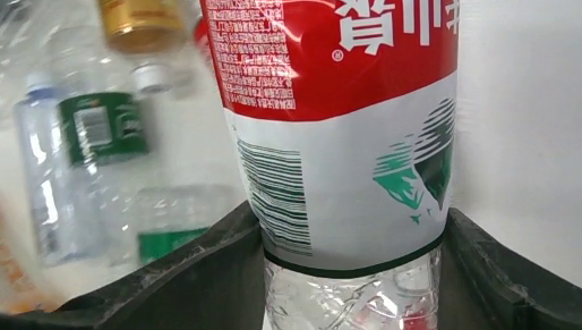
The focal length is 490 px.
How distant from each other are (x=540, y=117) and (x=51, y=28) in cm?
46.0

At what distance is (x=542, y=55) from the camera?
0.327 m

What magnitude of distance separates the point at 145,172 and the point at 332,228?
392 millimetres

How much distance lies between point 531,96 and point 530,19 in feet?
0.185

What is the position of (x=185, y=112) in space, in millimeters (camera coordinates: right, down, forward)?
(-95, -48, 466)

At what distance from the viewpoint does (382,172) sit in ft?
0.316

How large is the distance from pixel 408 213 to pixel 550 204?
0.277 meters

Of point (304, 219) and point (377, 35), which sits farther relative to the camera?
point (304, 219)

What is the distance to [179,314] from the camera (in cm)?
7.0

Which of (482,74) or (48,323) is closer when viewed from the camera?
(48,323)

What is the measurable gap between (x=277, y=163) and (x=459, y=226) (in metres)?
0.045

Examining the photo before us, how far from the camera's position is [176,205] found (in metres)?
0.402

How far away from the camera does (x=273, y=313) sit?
5.22 inches

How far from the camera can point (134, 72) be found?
1.418 feet

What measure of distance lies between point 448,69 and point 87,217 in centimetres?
44.0

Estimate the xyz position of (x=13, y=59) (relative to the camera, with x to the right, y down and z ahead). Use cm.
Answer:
(-27.3, -10.5, 52.2)

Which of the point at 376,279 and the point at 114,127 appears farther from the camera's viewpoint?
the point at 114,127

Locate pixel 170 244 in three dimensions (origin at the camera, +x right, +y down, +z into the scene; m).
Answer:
(-0.091, 0.061, 0.399)

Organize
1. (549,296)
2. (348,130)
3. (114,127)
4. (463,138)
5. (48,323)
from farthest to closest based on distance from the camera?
(114,127)
(463,138)
(348,130)
(549,296)
(48,323)

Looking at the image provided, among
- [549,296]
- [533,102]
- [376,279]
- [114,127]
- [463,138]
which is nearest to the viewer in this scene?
[549,296]

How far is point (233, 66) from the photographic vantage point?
9.5 centimetres

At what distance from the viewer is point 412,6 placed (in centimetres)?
8.1

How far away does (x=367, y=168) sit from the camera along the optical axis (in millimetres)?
95
